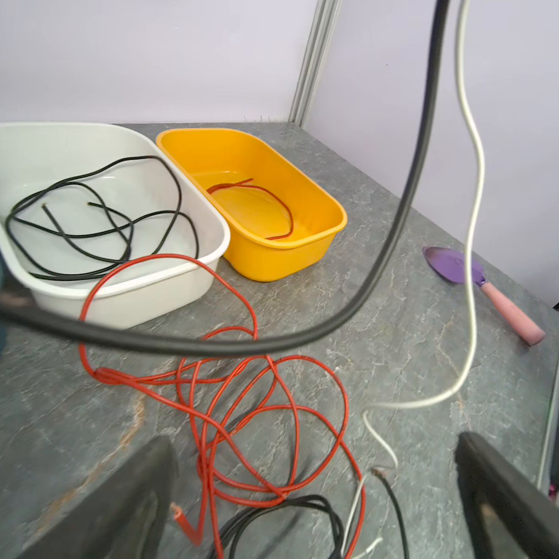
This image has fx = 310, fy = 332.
<question>Advance the TCP 40 centimeters along its approach direction: would it remain short of the white tub located at x=156, y=295? Yes or no?</question>
<answer>No</answer>
<question>What's the sideways correction so the jaws line up with the white tub located at x=156, y=295? Report lengths in cm. Reply in plain English.</question>
<answer>12.2 centimeters left, more or less.</answer>
